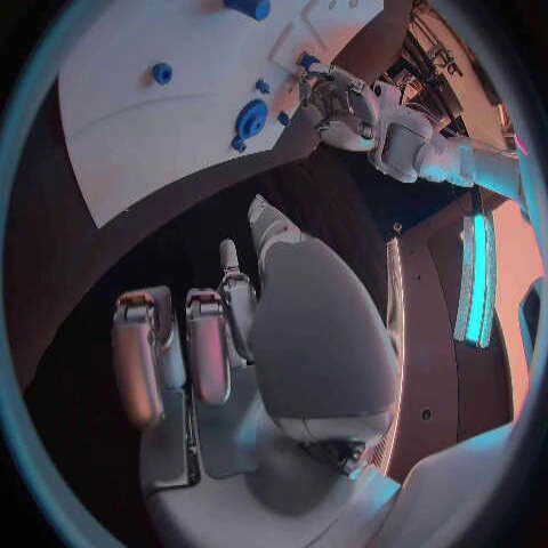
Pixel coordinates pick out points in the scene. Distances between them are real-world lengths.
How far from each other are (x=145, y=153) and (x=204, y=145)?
0.091 meters

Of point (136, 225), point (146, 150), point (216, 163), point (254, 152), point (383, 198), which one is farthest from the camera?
point (383, 198)

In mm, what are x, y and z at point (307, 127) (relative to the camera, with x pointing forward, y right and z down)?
(395, 120, -371)

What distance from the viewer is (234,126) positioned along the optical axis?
19.7 centimetres

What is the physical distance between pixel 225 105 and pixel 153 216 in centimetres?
18.0

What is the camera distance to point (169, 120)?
0.111 metres

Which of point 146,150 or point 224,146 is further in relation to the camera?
point 224,146

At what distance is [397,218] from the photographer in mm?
1911

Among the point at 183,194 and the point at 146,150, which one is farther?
the point at 183,194

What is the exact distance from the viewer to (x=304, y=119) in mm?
335

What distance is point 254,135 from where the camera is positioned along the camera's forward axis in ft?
0.724

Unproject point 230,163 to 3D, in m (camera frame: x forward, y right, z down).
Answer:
(0.286, -0.083, -0.185)

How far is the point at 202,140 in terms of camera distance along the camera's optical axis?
174 millimetres

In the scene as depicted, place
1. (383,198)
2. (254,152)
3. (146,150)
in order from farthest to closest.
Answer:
(383,198) → (254,152) → (146,150)

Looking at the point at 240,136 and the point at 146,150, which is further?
the point at 240,136

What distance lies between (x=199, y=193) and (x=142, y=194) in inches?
5.51

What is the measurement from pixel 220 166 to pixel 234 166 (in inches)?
1.89

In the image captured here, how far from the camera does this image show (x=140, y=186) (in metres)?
0.143

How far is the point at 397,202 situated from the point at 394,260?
742 millimetres

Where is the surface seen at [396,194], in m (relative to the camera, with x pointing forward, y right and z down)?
(1.751, 1.933, -0.963)

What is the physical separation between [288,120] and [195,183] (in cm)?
20.9

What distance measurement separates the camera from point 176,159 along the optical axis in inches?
6.38

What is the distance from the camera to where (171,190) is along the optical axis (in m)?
0.207
